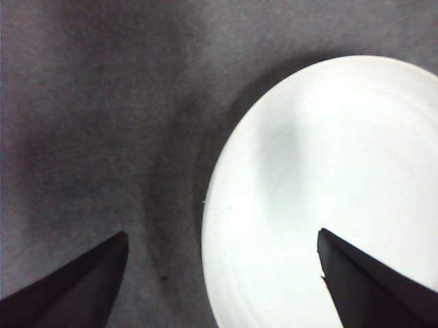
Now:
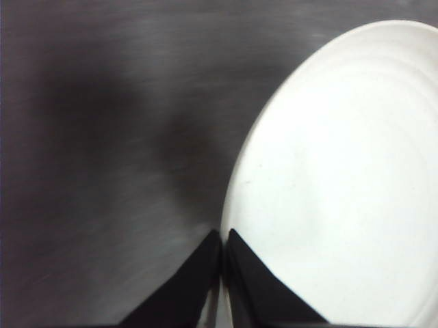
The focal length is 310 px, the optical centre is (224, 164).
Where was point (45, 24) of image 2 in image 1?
out of view
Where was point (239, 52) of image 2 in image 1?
out of view
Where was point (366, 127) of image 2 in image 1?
out of view
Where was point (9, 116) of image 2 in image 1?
out of view
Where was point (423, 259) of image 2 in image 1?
out of view
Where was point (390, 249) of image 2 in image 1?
out of view
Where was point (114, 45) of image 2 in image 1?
out of view
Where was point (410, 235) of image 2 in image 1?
out of view
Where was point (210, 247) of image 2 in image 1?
on the gripper
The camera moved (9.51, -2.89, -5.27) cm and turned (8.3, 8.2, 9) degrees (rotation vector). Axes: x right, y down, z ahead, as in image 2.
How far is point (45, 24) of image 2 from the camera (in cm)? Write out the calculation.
In image 1: out of view, so can't triangulate
Depth ≈ 26.7 cm
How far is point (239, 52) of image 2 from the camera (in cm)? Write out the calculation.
In image 1: out of view, so can't triangulate
Depth ≈ 32.4 cm
